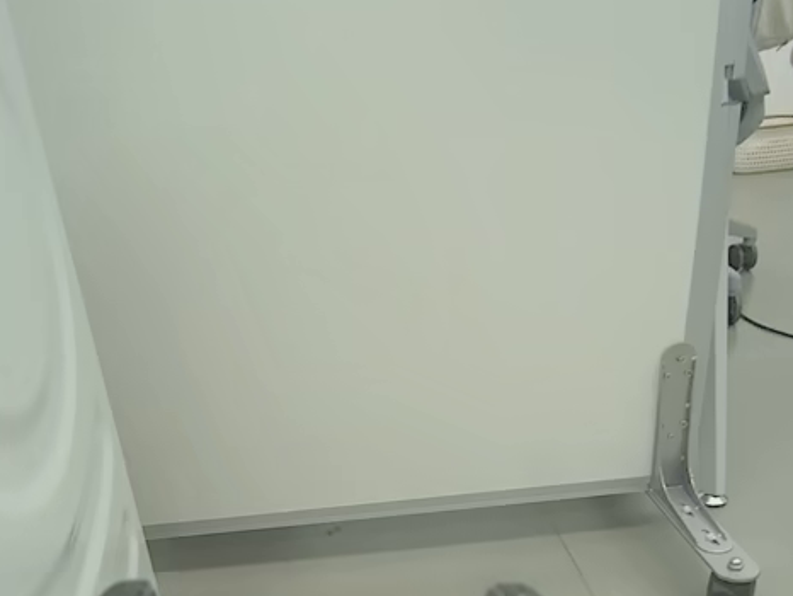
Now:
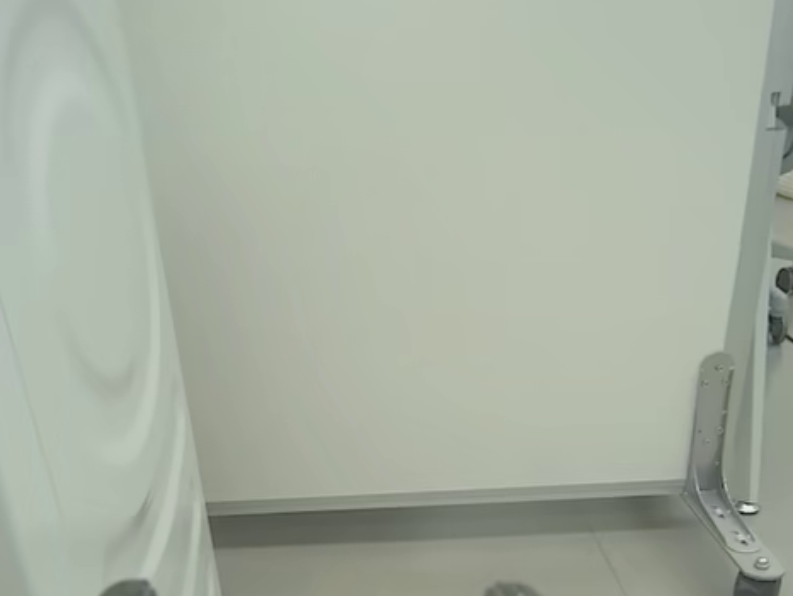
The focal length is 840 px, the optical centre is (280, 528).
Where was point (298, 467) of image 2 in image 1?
[245, 484]
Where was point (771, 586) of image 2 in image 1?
[746, 588]
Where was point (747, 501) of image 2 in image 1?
[714, 493]
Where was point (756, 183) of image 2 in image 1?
[712, 162]
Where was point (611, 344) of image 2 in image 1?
[568, 340]
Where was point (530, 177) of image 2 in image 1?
[473, 166]
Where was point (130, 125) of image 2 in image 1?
[27, 127]
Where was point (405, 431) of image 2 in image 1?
[356, 441]
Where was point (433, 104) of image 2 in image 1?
[365, 91]
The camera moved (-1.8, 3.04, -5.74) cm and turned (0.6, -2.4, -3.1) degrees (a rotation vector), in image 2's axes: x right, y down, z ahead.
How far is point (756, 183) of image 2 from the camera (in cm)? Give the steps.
Match in image 1: (712, 162)
Lens distortion: too large to triangulate
Depth by eye ≈ 77.4 cm
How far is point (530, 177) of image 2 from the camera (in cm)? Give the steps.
Match in image 1: (473, 166)
Lens distortion: small
Without the rotation = (473, 166) rotated by (-0.6, 2.4, 3.1) degrees = (529, 184)
Disparity in y = 184 - 177 = 7 px, too small to triangulate
Depth by eye ≈ 78.2 cm
